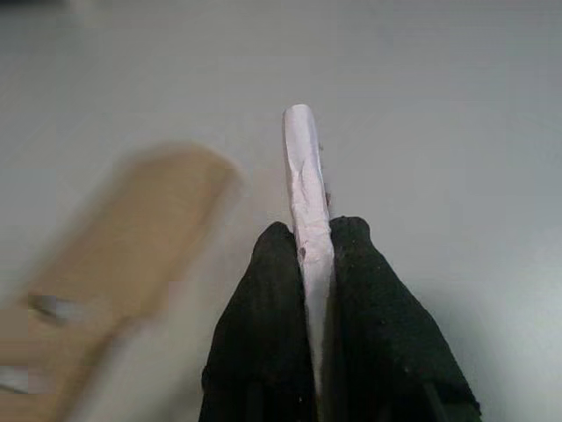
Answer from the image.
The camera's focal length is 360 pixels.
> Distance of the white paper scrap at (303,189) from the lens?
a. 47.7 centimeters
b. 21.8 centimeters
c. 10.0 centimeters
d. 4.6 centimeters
c
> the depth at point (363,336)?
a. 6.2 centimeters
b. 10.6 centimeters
a
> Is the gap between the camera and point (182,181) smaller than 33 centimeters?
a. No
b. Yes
b
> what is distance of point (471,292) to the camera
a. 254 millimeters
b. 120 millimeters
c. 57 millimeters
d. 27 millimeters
b
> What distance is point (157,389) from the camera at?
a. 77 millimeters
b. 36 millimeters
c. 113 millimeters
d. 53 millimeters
c
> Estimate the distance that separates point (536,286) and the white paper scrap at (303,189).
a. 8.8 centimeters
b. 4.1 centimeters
a
